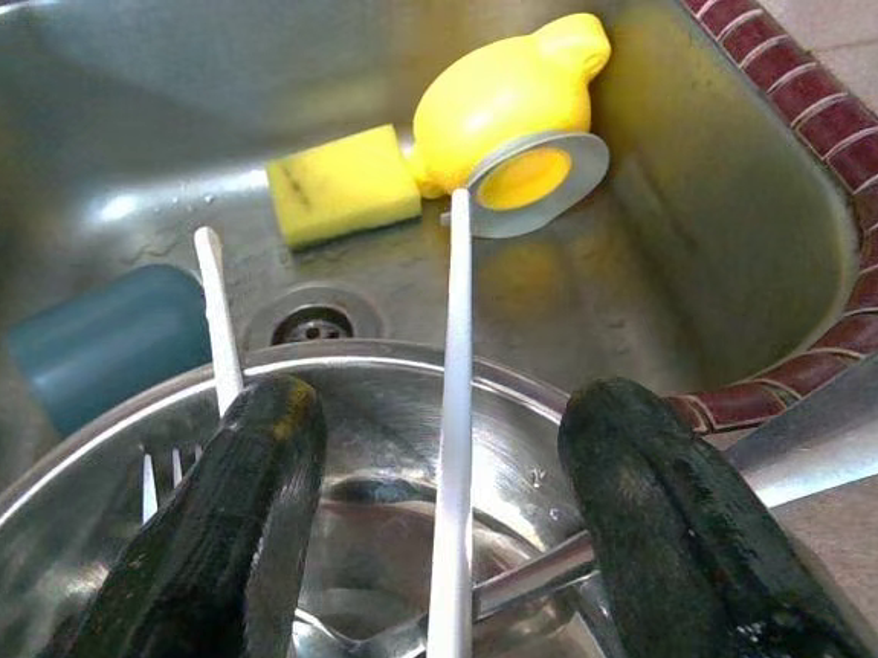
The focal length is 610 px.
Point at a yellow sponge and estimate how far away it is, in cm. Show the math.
Location: (350, 183)
Edge pixels: (275, 205), (407, 168)
Apparent span = √((407 - 275)² + (205 - 168)²) = 137 px
True span ≈ 9.0 cm
Depth = focal length · true span / apparent span = 610 · 9.0 / 137 = 40.1 cm
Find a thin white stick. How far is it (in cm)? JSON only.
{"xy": [451, 622], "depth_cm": 9.0}
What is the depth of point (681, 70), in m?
0.27
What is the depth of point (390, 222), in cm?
40.8
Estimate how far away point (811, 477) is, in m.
0.10
